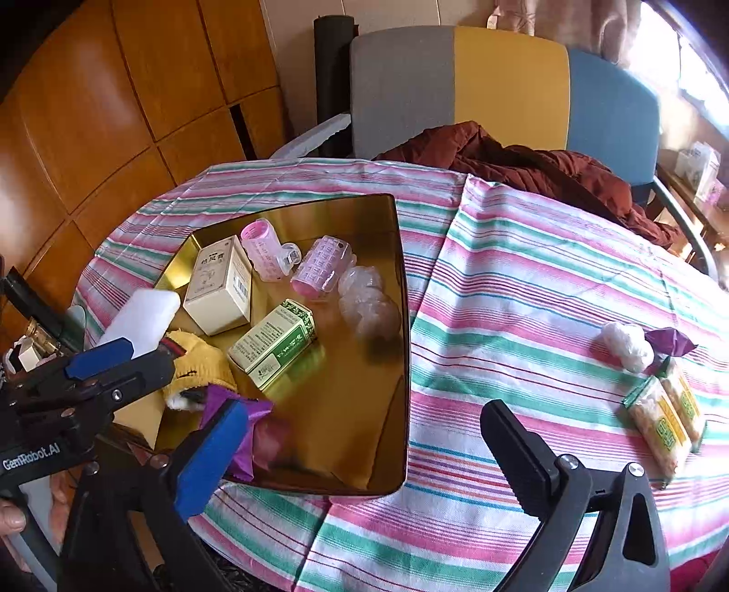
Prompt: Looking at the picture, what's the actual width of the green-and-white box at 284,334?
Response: About 4.1cm.

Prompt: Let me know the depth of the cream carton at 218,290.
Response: About 22.6cm.

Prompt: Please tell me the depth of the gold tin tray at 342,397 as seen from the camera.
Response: About 20.8cm.

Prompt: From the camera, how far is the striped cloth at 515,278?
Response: About 25.4cm.

